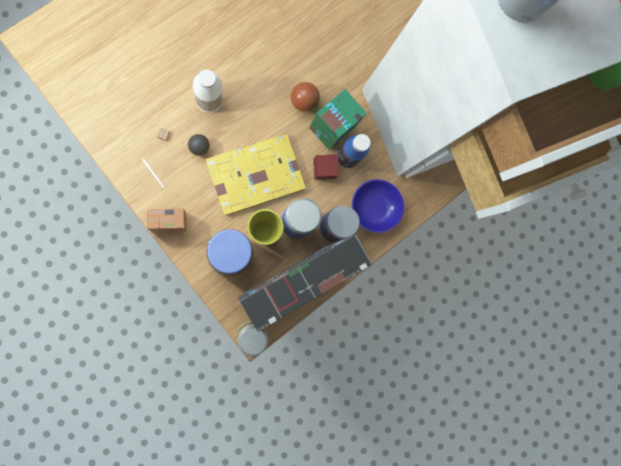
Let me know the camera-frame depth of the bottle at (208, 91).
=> about 43.7 inches
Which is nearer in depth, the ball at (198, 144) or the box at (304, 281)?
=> the box
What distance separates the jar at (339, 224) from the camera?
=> about 44.7 inches
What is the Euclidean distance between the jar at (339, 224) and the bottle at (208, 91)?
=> about 13.6 inches
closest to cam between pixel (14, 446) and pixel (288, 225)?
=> pixel (288, 225)
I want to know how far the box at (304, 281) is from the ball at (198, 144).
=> about 15.7 inches
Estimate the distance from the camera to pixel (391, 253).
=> about 80.2 inches
